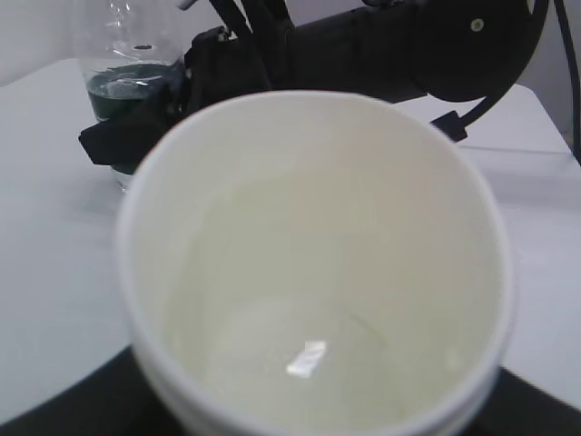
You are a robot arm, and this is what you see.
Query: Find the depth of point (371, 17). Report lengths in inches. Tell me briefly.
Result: The depth of point (371, 17) is 8.9 inches.
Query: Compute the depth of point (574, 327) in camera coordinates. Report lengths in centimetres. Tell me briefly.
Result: Seen from the camera, point (574, 327) lies at a depth of 22.6 centimetres.
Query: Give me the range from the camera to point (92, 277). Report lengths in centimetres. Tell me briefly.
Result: Point (92, 277) is at a depth of 25.8 centimetres.
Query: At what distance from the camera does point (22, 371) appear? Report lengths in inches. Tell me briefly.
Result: Point (22, 371) lies at roughly 8.1 inches from the camera.
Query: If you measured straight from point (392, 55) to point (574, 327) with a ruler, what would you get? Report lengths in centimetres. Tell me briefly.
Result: As the crow flies, point (392, 55) to point (574, 327) is 16.4 centimetres.
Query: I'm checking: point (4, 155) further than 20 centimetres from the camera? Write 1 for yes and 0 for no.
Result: 1
